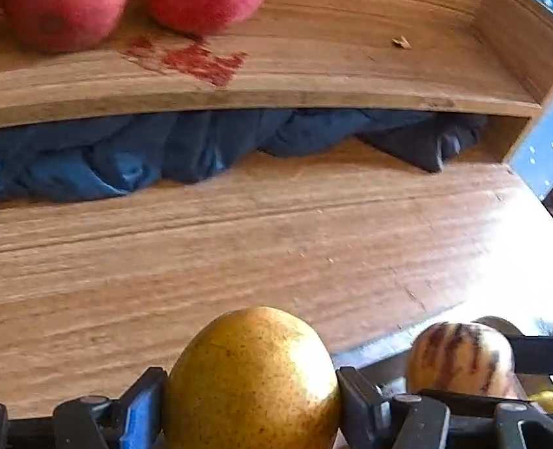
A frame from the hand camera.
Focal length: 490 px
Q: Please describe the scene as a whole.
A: A wooden surface has a raised wooden shelf towards the back, with two red, rounded objects on top and crumpled dark blue fabric beneath it. In the foreground, a rounded yellow fruit with small speckles is between dark gripper parts. A rounded, pale object with reddish-brown stripes is visible at the lower right.
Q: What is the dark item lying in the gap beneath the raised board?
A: It is a crumpled dark blue piece of fabric.
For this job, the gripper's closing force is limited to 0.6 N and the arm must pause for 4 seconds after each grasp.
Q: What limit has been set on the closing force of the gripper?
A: The closing force is limited to 0.6 N.
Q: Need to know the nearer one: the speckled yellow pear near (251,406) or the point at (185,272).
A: speckled yellow pear near (251,406)
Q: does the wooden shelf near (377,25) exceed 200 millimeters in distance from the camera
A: Yes
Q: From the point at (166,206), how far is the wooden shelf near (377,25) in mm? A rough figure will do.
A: 212
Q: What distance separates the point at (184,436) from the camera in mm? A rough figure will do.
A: 118
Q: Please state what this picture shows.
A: The picture shows a speckled yellow fruit between the dark jaws of a gripper, in front of a wooden surface with a raised shelf.
